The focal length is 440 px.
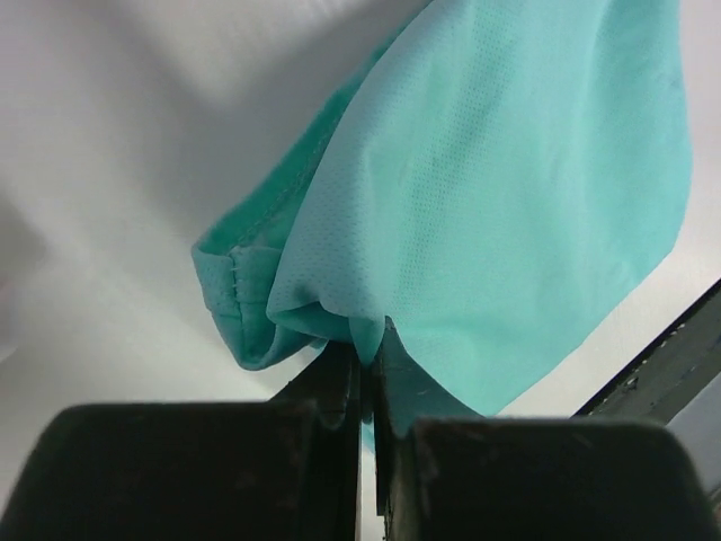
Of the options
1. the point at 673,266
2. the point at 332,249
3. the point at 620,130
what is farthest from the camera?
the point at 673,266

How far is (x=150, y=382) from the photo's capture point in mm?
174

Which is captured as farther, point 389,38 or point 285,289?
point 389,38

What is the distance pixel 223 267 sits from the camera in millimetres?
134

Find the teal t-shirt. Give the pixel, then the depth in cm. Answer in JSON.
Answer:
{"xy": [507, 203], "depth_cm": 20.2}

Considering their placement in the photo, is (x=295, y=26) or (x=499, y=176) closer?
(x=295, y=26)

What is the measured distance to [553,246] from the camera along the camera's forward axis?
9.17 inches

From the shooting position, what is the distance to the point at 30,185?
13.1 cm

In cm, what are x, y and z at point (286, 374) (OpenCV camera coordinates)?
(-3.7, 4.8, 20.3)

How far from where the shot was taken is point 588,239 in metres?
0.246

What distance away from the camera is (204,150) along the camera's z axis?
149mm

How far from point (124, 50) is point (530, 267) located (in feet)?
0.648

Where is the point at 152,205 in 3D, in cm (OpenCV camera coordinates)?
(-7.2, -2.2, 14.8)

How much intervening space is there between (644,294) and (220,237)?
30.9cm

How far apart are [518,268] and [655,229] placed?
11.0cm

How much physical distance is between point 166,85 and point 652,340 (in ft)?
1.281

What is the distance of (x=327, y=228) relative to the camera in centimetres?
11.8

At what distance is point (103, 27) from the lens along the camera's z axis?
0.124 meters
